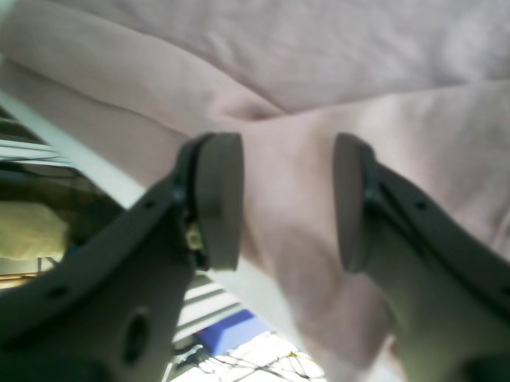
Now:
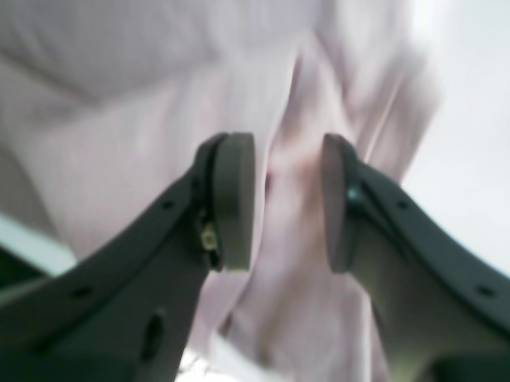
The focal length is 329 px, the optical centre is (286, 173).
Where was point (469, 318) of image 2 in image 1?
on the gripper
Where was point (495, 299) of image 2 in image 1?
on the gripper
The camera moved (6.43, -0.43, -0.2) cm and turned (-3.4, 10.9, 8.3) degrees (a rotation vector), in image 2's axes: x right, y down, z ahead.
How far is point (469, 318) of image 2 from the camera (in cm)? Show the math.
Same point in image 1: it moves with the camera, so can't triangulate
Depth by eye ≈ 5.2 cm
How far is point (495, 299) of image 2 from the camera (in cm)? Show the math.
Same point in image 1: it moves with the camera, so can't triangulate
Depth by eye ≈ 5.3 cm
